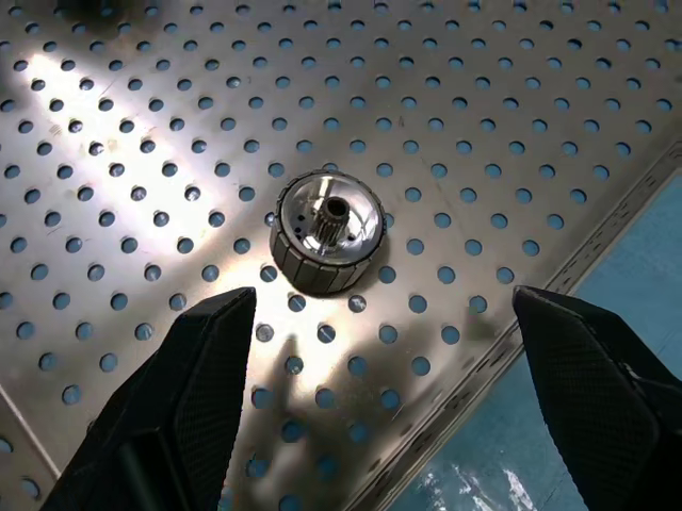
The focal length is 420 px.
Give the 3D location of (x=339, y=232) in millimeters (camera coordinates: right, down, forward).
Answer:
(1, -8, 125)

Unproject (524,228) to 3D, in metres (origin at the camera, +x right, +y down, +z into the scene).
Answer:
(0.069, -0.011, 0.152)

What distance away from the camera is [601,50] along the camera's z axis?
176 mm

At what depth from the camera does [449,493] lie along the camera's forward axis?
12.5 centimetres

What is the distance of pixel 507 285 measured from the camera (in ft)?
0.480

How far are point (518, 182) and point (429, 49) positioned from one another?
70 millimetres

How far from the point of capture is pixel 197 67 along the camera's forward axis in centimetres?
17.4

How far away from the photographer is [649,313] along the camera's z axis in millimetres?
143

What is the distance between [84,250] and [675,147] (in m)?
0.227

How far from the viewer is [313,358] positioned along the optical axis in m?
0.138

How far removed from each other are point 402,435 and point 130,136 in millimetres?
149

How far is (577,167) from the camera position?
0.524ft

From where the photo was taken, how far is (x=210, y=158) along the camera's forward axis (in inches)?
6.36

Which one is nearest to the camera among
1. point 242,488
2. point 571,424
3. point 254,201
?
point 571,424

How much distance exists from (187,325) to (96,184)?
4.28 inches

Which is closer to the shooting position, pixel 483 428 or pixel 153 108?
pixel 483 428

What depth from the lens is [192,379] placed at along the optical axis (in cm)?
6.6

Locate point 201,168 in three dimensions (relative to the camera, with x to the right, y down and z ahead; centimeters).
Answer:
(-5.1, -3.5, 16.0)

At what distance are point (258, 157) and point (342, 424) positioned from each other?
102 millimetres

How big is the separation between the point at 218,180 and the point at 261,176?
1.6 centimetres

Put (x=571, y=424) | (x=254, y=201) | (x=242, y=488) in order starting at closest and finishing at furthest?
1. (x=571, y=424)
2. (x=242, y=488)
3. (x=254, y=201)

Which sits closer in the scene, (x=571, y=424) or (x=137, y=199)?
(x=571, y=424)

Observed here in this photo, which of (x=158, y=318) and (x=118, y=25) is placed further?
(x=118, y=25)
